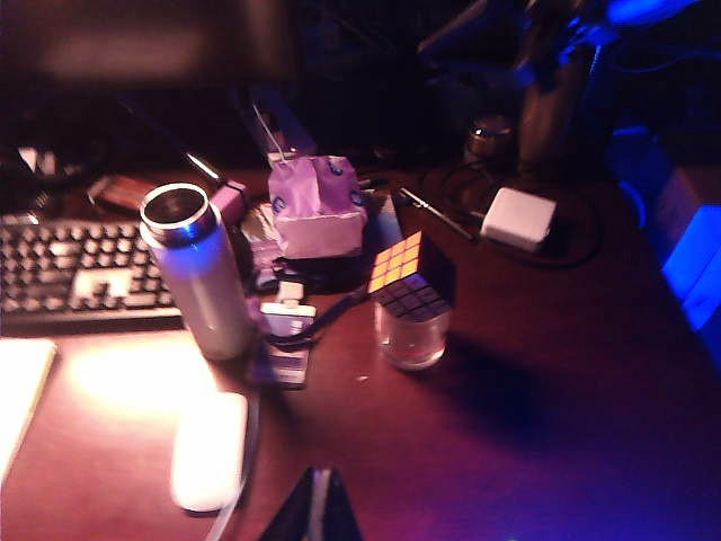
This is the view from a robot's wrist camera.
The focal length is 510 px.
By how much should the gripper move forward to bring its tips level with the cup at pixel (411, 344)?
Answer: 34.9 cm
Tell me the sideways distance I'd have to cover to line up with the cup at pixel (411, 344).
Answer: 4.8 cm right
